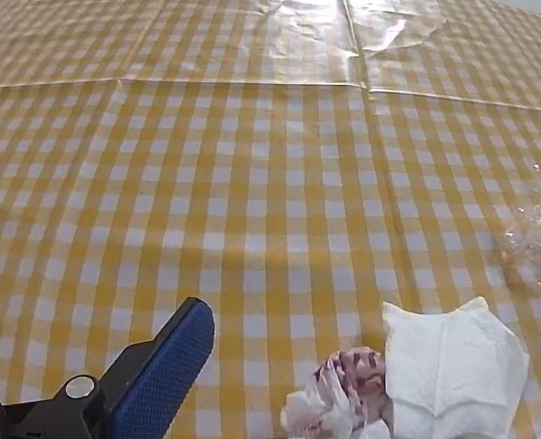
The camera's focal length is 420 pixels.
Operator: Tell me how far into the scene the surface at (100, 293) sits, measured from the camera. A rough figure will do.
Robot: ~20 cm
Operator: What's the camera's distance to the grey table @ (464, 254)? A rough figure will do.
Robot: not in the image
Operator: Give me the range from the camera to the pink-printed scrap. A rough figure will do.
Robot: ~13 cm
Operator: If I'm looking through this camera, how far away is the yellow checked tablecloth @ (172, 147)? A rough figure will do.
Robot: ~26 cm
Operator: Give me the range from the camera to the surface at (441, 75). A rough figure will do.
Robot: ~32 cm
